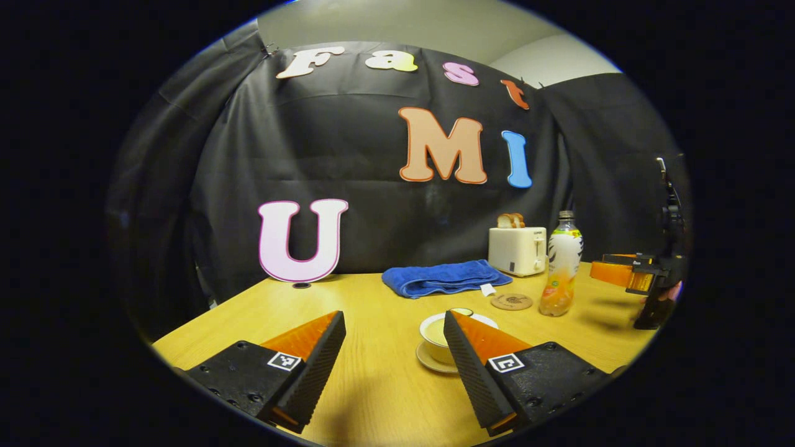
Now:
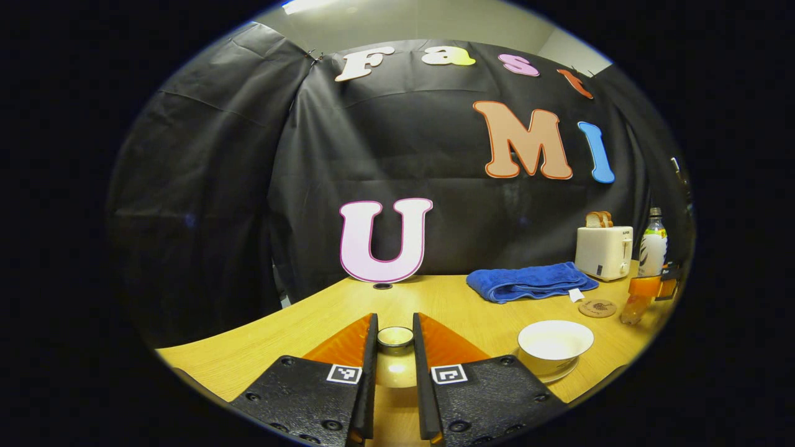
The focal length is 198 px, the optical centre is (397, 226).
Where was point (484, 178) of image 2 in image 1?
[399, 181]
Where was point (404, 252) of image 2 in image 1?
[320, 252]
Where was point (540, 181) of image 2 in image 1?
[454, 185]
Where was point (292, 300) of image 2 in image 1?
[218, 301]
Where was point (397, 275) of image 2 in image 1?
[314, 274]
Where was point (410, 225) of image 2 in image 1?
[326, 225]
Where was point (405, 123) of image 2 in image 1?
[330, 124]
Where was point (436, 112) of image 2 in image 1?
[361, 116]
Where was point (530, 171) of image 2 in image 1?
[444, 176]
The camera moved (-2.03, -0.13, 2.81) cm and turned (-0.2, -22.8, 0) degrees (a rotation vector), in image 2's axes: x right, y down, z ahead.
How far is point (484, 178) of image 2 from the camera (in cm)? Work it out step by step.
Match in image 1: (399, 181)
Lens distortion: too large to triangulate
Estimated depth ≈ 60.5 cm
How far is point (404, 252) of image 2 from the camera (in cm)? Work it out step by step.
Match in image 1: (320, 252)
Lens distortion: small
Corrected for the turn = (320, 252) rotated by (0.2, 22.8, 0) degrees = (402, 250)
Parallax in x = 402 - 404 = -2 px, too small to triangulate
Estimated depth ≈ 63.3 cm
